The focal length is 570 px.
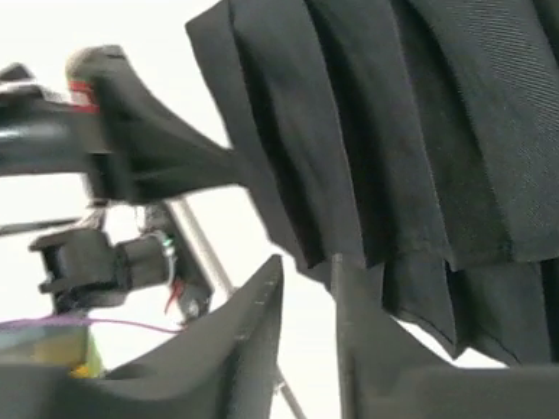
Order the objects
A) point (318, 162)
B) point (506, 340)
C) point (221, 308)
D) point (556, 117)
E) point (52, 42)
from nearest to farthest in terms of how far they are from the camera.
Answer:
point (221, 308) → point (556, 117) → point (506, 340) → point (318, 162) → point (52, 42)

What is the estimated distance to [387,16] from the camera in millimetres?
248

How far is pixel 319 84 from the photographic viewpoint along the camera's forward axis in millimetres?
302

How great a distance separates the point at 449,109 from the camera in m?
0.24

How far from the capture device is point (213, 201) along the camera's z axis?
0.56 m

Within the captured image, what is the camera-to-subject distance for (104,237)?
25.10 inches

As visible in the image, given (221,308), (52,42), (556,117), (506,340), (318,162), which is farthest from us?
(52,42)

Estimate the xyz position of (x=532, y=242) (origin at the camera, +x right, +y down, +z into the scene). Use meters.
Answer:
(0.101, 0.013, 0.219)

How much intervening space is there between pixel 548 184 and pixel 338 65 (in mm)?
129

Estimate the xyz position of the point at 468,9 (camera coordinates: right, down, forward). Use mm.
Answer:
(73, -78, 213)

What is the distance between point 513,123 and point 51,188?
2.856ft

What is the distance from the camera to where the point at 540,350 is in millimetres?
232

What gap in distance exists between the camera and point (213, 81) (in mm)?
366

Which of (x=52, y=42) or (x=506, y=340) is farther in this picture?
(x=52, y=42)

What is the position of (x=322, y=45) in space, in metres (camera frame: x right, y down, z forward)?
(0.023, -0.085, 0.293)

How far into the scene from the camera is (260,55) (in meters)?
0.33

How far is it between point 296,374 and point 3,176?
0.27 metres

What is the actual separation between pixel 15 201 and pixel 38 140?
61.5 centimetres

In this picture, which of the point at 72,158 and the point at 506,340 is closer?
the point at 506,340

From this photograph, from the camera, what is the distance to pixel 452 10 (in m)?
0.22

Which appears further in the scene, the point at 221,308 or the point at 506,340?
the point at 506,340

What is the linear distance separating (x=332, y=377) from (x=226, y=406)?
0.36 m

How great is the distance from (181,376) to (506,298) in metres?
0.21
